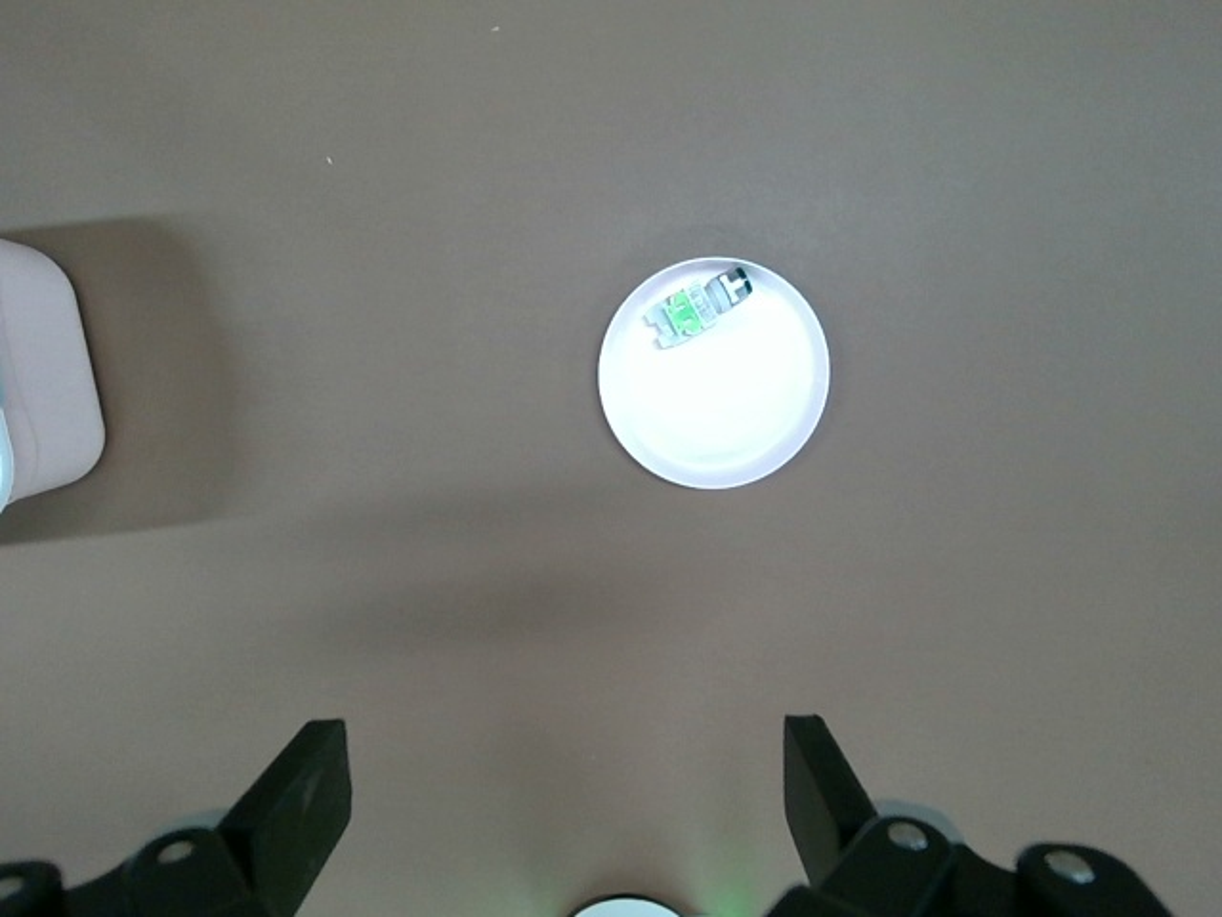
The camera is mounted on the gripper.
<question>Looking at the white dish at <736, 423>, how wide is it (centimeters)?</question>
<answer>around 18.4 centimeters</answer>
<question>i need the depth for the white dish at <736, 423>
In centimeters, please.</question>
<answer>around 60.9 centimeters</answer>
